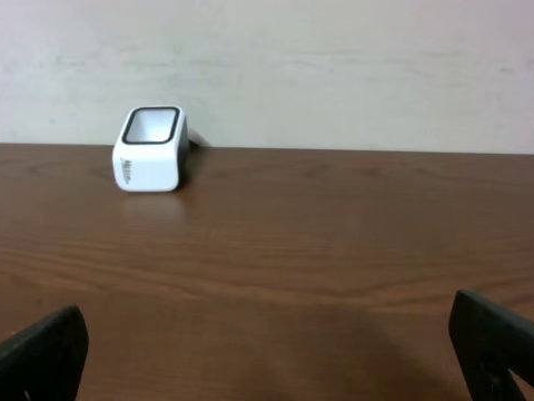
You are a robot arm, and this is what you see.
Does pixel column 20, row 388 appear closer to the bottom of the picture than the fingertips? yes
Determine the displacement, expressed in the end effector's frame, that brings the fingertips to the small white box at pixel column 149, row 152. left by 14.4 centimetres / down by 6.7 centimetres / forward by 37.7 centimetres
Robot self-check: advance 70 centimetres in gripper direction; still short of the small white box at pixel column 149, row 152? no
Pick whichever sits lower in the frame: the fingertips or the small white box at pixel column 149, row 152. the fingertips
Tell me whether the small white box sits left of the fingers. yes
